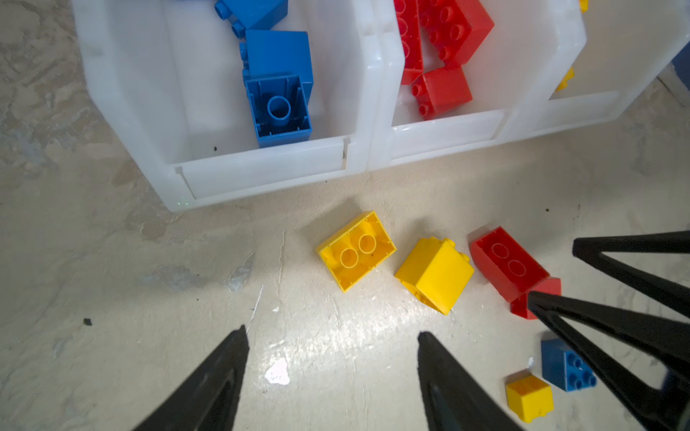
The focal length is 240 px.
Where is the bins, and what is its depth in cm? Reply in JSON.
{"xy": [261, 175], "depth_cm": 13.9}
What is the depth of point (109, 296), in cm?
15.3
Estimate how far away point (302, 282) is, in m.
0.18
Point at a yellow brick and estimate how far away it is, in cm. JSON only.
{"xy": [357, 250], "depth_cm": 16.8}
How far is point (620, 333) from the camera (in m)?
0.12
